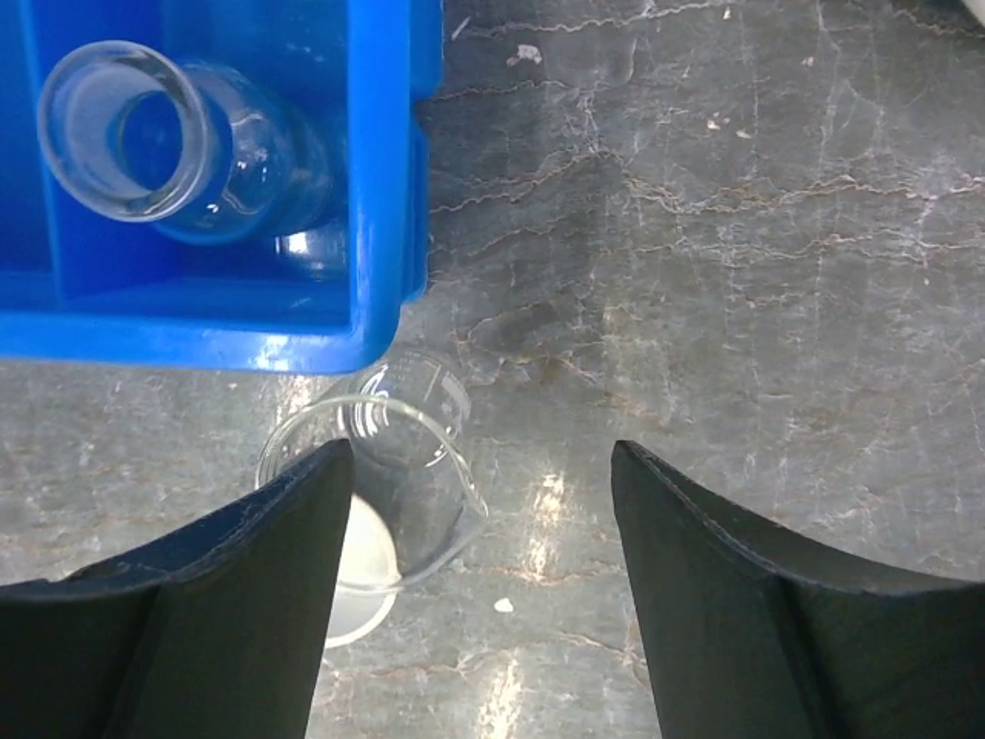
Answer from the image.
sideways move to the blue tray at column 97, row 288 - 4.1 inches left
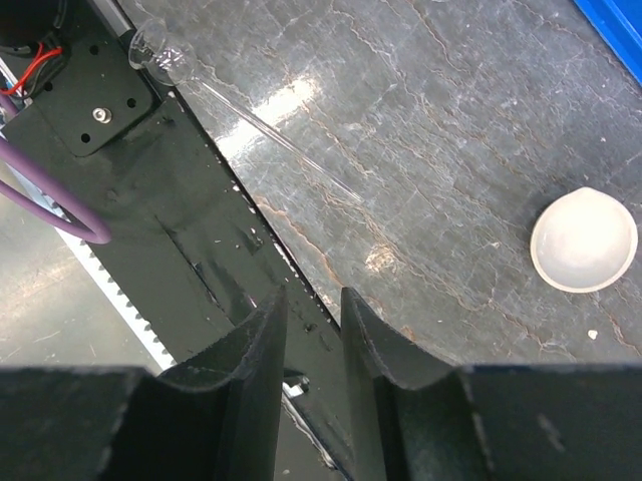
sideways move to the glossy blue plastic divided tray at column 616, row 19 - 7.0 inches right
